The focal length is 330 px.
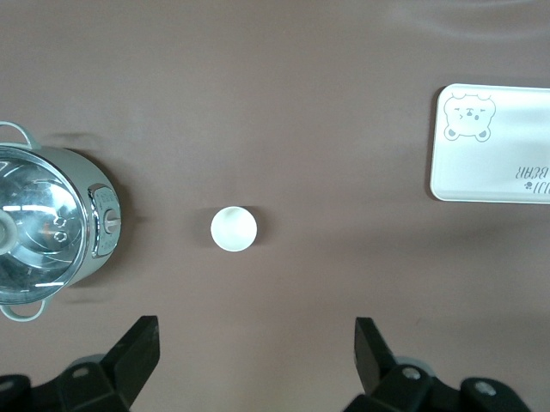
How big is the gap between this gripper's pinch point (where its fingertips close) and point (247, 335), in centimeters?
54.8

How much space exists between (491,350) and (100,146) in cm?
89.8

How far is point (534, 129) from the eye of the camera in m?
0.646

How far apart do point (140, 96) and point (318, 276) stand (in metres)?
0.480

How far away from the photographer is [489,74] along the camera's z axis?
0.631m

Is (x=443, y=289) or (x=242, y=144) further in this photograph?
(x=443, y=289)

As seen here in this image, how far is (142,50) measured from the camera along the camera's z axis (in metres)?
0.595

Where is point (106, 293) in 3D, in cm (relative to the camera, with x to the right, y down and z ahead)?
(-33.7, 16.6, 65.0)

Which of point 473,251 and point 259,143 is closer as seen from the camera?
point 259,143

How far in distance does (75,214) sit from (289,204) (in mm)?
372

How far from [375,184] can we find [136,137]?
460 mm

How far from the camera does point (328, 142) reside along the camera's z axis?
0.633 metres

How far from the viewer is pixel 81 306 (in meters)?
0.651

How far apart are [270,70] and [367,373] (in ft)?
1.901

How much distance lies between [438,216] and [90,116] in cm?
69.2

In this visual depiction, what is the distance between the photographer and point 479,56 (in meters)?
0.626

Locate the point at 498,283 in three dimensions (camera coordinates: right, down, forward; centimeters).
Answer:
(45.8, 15.4, 68.7)

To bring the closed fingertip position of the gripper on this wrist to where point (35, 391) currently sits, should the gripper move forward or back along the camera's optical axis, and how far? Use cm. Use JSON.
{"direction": "back", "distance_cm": 6.1}

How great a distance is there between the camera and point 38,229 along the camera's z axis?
55.5 cm

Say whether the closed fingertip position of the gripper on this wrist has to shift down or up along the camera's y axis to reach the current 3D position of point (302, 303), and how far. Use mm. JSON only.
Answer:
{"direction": "down", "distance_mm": 127}

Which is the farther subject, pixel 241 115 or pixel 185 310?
pixel 185 310

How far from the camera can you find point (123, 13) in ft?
1.922

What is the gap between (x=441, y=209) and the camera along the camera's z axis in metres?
0.661

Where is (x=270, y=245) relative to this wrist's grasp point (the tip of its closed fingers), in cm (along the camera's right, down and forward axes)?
(-0.4, 0.7, 48.9)

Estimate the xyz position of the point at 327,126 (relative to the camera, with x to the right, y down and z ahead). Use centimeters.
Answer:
(9.5, -15.7, 62.9)
